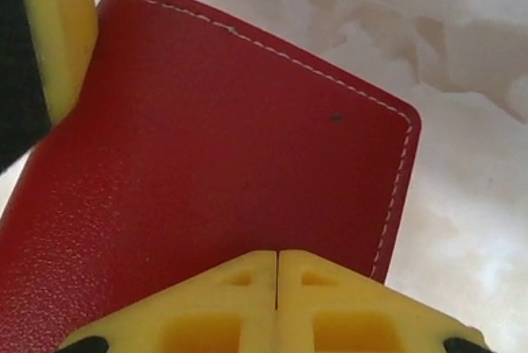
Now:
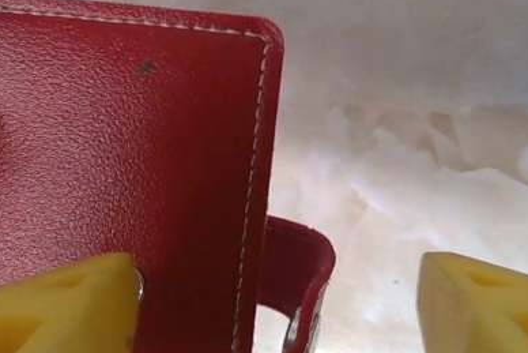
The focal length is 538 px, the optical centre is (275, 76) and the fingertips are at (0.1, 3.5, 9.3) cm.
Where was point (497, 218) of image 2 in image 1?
[473, 148]
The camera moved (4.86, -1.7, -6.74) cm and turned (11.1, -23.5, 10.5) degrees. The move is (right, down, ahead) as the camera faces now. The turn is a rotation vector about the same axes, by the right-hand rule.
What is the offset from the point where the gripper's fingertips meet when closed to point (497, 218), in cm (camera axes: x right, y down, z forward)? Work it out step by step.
Match in image 1: (473, 148)
Lens distortion: small
Without the rotation = (473, 148) rotated by (-11.1, 23.5, -10.5) degrees = (836, 223)
Shift in x = 836 - 497 = 339 px
Pixels from centre = 836 - 275 = 561 px
Depth = (focal length * move right - pixels from centre * move ahead) / shift = (538 * 4.86 - 561 * (-6.74)) / 339 = (2614.68 - (-3781.14)) / 339 = 6395.82 / 339 = 18.9 cm
Right of the camera = (x - centre x) * depth / focal length = (497 - 275) * 18.9 / 538 = 7.8 cm
Down from the camera = (y - centre y) * depth / focal length = (218 - 76) * 18.9 / 538 = 5.0 cm
From the fingertips = (right, down, depth) - fingertips = (7.8, 5.0, 18.9) - (0.1, 3.5, 9.3) = (7.7, 1.5, 9.6) cm
Would closing now pinch that exact spot? no
